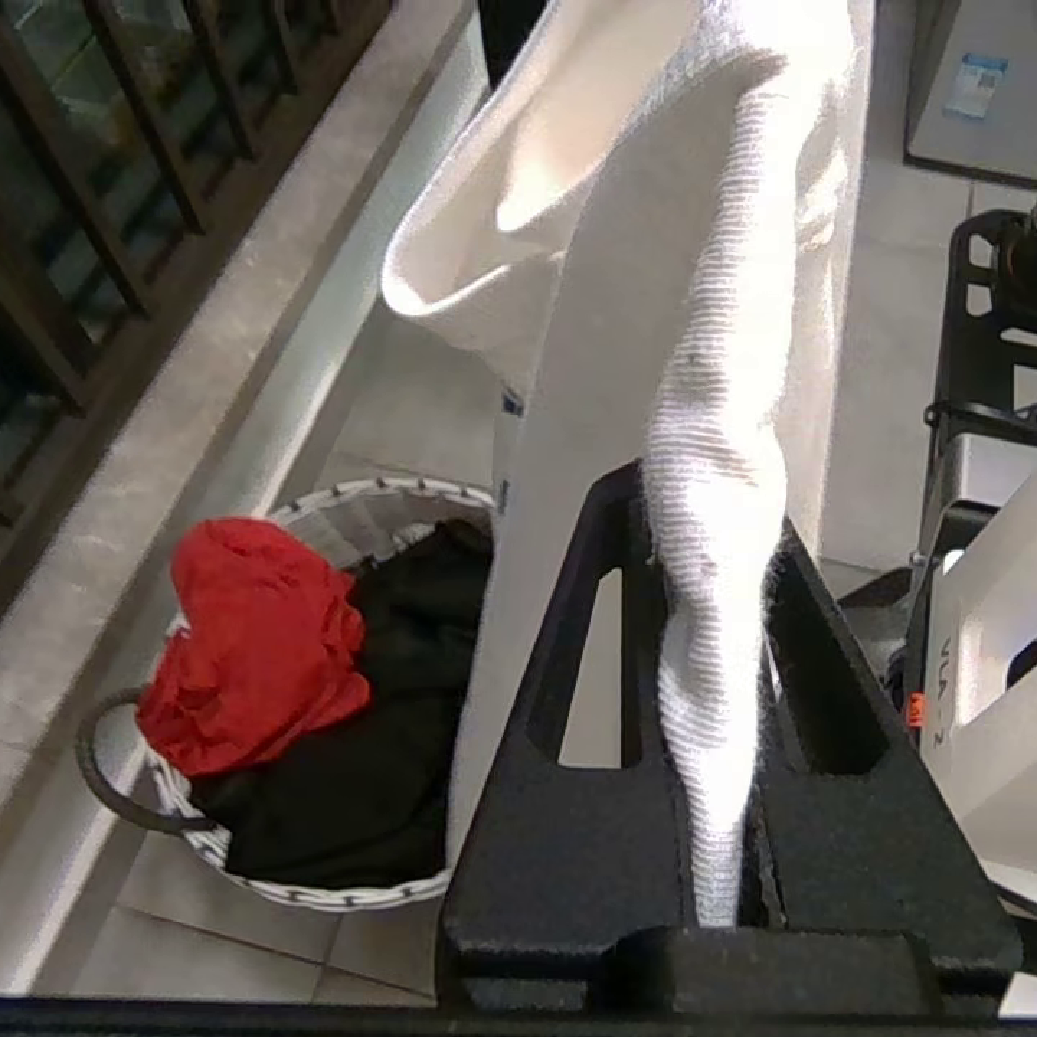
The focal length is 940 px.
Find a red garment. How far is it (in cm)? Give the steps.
Pixel: (257, 681)
Opposite edges: (172, 636), (366, 681)
Apparent size = sqrt((366 - 172)^2 + (681 - 636)^2) = 199 px
Actual size ≈ 15.9 cm
Depth = focal length * actual size / apparent size = 940 * 15.9 / 199 = 75.1 cm
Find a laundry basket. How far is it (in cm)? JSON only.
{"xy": [359, 520], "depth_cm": 81.8}
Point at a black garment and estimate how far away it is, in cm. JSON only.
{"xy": [334, 811], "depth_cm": 69.6}
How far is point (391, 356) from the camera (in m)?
1.267
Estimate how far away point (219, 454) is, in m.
0.929
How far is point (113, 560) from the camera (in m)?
0.834
